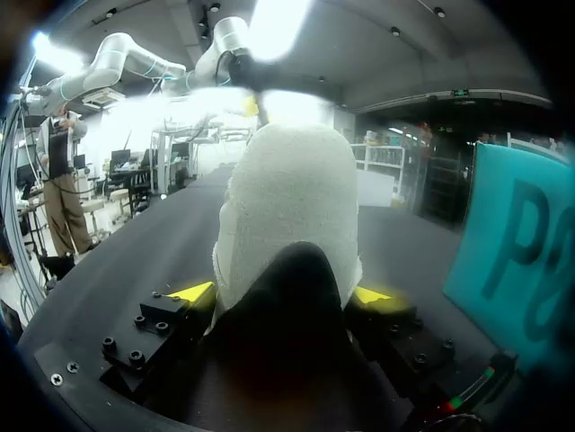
<question>Who is nearer to the camera, the spot at column 377, row 121 or the spot at column 311, row 193? Answer in a sentence.</question>
<answer>Between the spot at column 311, row 193 and the spot at column 377, row 121, the nearer to the camera turns out to be the spot at column 311, row 193.</answer>
<question>Which is further into the scene, the spot at column 375, row 283 or the spot at column 423, row 103? Answer in a sentence.</question>
<answer>Between the spot at column 375, row 283 and the spot at column 423, row 103, the greater distance from the camera belongs to the spot at column 423, row 103.</answer>
<question>Checking: how far is the spot at column 278, row 252 from my camera right now? No need to be exact. Answer in a sentence.</question>
<answer>The camera sees the spot at column 278, row 252 at a depth of 7 centimeters.</answer>
<question>does the spot at column 418, row 94 sit further than 600 centimeters away from the lens
Yes or no?</question>
<answer>No</answer>
<question>depth from camera for the spot at column 338, row 94
No need to be exact. Answer in a sentence.</question>
<answer>The spot at column 338, row 94 sits 427 centimeters from the camera.</answer>
